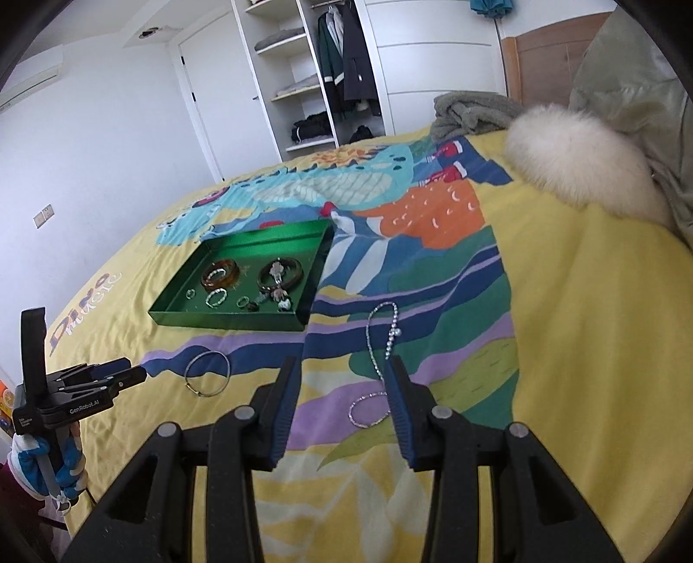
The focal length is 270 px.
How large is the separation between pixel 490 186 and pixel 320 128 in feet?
5.032

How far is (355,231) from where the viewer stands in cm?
41.2

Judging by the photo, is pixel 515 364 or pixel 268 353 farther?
pixel 268 353

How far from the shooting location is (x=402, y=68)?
1020 mm

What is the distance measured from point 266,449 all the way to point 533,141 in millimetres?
410

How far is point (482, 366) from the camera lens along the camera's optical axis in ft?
0.566

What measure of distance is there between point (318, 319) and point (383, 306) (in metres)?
0.075

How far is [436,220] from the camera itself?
365 millimetres

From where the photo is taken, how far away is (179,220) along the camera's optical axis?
0.839m

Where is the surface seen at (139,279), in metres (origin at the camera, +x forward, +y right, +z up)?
(0.560, -0.545, 0.032)

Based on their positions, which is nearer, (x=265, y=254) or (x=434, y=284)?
(x=434, y=284)

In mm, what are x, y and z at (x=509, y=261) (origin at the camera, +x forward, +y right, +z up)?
(218, 159, 29)

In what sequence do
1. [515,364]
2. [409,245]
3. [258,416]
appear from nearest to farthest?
[258,416] < [515,364] < [409,245]

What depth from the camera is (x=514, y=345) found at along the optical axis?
161 mm

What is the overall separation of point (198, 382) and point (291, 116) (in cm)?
190.7

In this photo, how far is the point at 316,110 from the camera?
5.664ft

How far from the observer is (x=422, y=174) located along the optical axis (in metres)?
0.572

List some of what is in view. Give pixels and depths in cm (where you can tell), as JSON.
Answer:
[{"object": "green tray", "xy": [234, 316], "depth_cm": 32.4}, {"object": "sparkly chain necklace", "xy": [381, 347]}, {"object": "bed cover", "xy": [563, 347], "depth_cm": 11.6}, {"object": "silver bangle", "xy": [207, 373]}]
